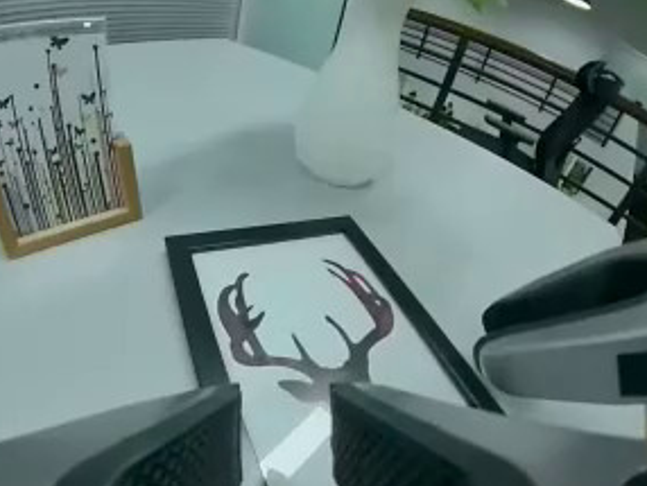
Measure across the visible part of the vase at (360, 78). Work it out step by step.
Actual size ≈ 7.6 cm
Endpoints: (317, 71), (397, 84)
Size in pixels = √((397 − 317)² + (84 − 71)²) = 81 px
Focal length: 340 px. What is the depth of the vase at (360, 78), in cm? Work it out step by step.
Distance from the camera = focal length × actual size / size in pixels = 340 × 7.6 / 81 = 31.9 cm
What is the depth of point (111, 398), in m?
0.145
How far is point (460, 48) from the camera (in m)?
1.875
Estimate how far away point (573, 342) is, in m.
0.100
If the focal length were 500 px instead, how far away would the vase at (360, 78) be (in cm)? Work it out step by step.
Distance from the camera = focal length × actual size / size in pixels = 500 × 7.6 / 81 = 46.9 cm
